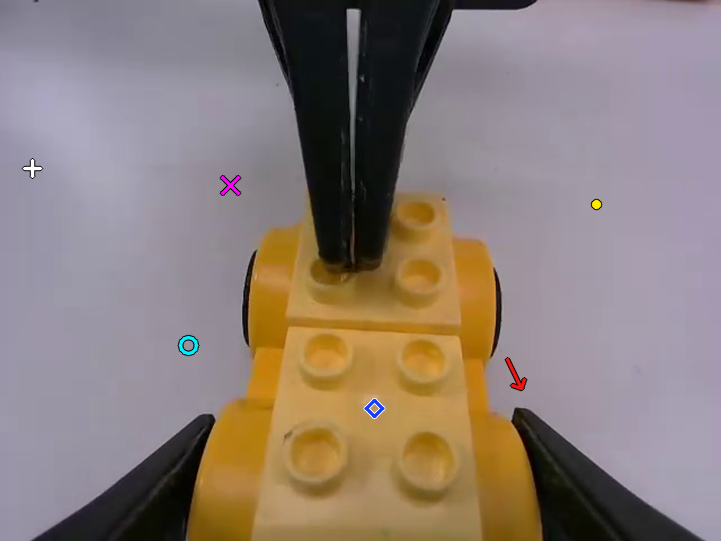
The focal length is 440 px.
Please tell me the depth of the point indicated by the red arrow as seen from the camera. 0.122 m.
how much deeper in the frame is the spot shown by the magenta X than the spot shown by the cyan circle 0.045 m.
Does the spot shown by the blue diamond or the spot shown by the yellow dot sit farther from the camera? The spot shown by the yellow dot.
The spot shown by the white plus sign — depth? 0.166 m.
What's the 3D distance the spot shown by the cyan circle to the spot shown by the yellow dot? 0.159 m.
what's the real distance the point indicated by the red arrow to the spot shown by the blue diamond 0.068 m.
